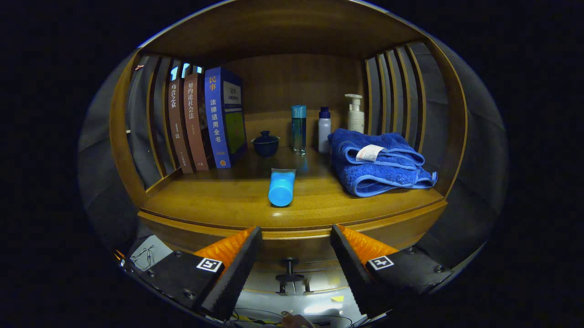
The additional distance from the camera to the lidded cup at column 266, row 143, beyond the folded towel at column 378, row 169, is 159 mm.
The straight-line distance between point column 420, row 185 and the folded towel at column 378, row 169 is 101 mm.
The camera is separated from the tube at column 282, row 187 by 164 mm.
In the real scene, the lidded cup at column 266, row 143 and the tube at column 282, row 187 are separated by 202 mm, point to point.
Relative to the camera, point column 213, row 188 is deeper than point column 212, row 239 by 93 mm.
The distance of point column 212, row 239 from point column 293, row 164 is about 228 mm.
